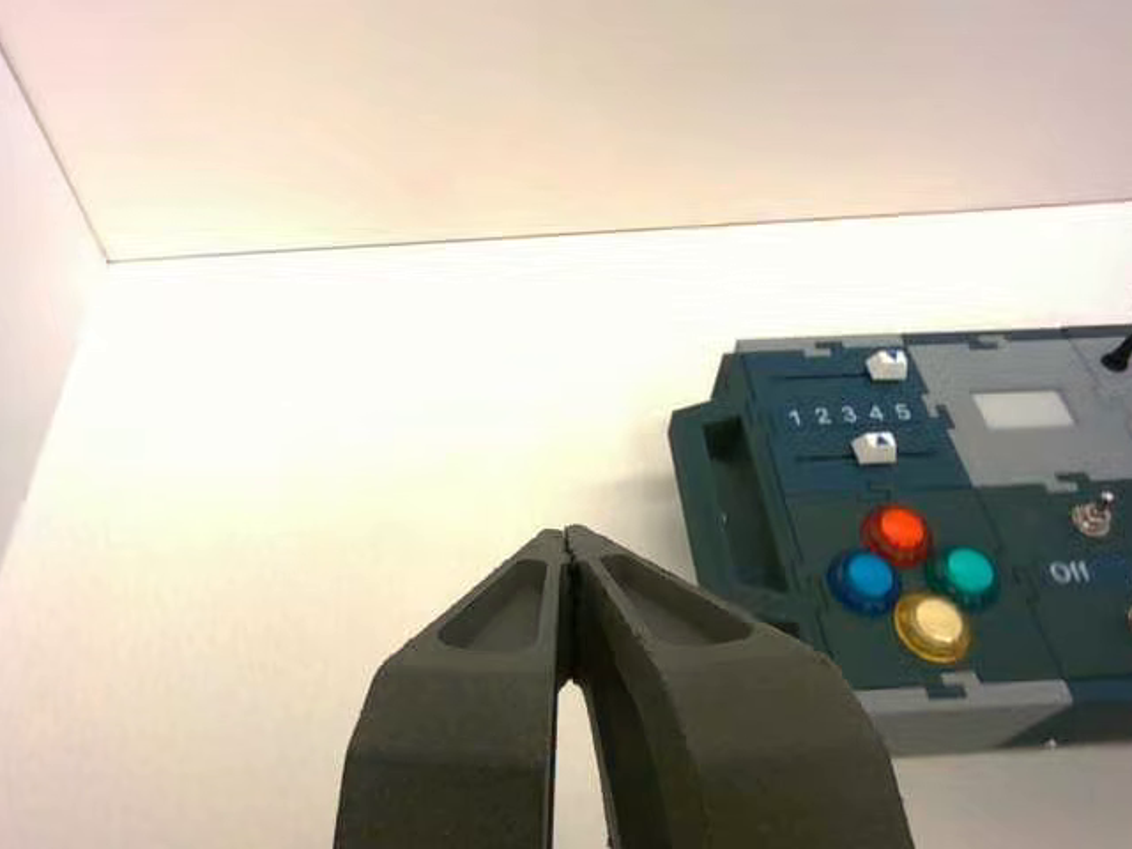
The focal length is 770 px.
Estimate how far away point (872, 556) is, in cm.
35.6
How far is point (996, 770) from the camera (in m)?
0.383
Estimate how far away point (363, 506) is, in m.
0.482
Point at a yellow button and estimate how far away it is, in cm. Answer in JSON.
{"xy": [931, 619], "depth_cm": 33.7}
